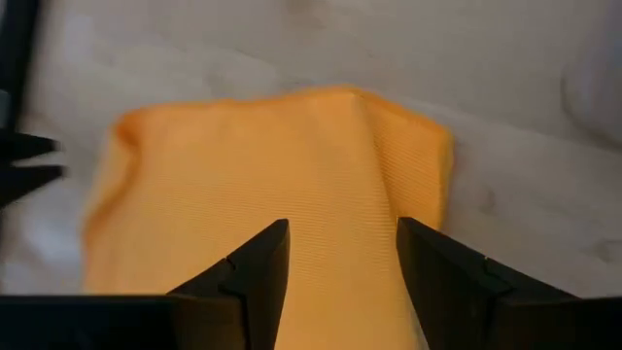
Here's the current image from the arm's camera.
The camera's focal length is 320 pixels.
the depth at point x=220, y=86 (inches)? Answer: 10.1 inches
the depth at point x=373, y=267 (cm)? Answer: 19.1 centimeters
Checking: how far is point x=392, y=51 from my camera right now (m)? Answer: 0.190 meters
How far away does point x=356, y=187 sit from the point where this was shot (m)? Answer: 0.196 meters
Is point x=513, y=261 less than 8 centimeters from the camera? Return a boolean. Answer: false
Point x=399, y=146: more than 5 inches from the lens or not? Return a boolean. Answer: true
